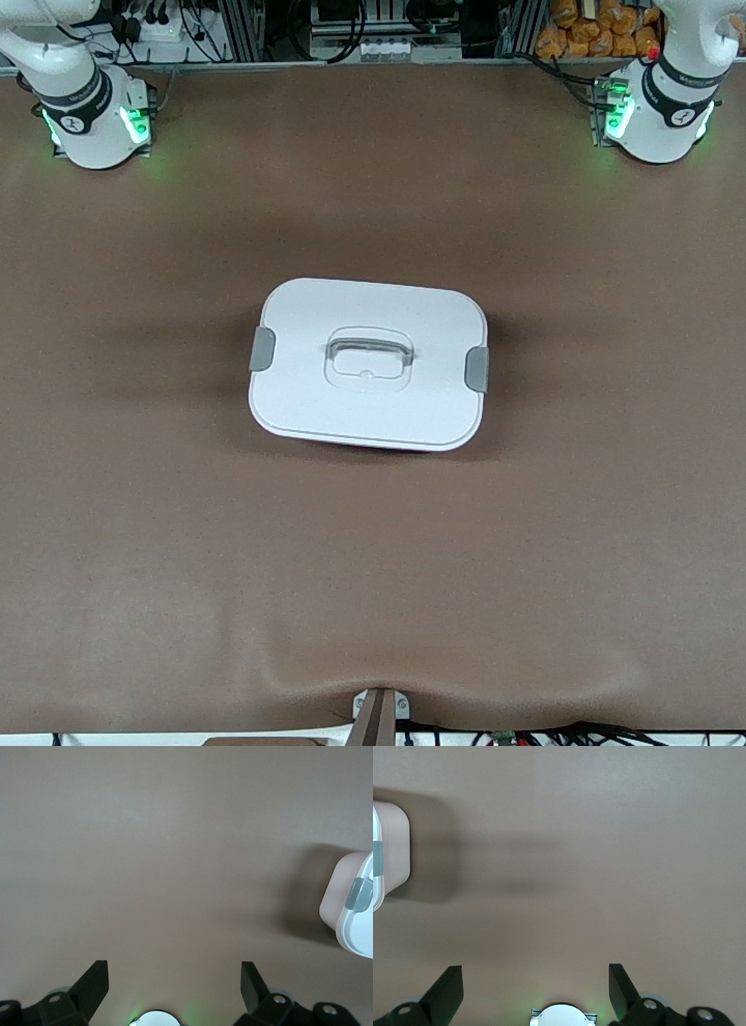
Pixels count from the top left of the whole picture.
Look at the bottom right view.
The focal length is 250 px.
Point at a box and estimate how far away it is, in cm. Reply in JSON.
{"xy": [374, 860], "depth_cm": 44.0}
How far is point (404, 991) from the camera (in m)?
0.72
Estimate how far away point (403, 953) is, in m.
0.69
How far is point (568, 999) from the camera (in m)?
0.69
